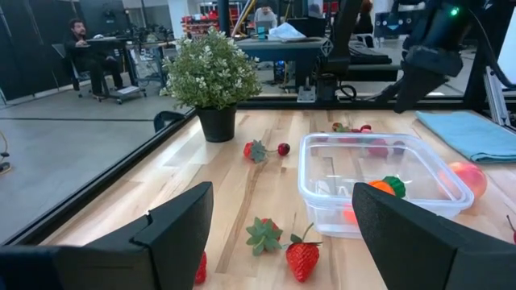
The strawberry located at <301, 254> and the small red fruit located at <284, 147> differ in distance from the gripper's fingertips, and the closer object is the strawberry.
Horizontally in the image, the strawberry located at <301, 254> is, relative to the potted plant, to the right.
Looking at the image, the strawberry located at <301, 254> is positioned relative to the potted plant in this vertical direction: down.
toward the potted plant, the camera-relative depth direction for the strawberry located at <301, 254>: farther
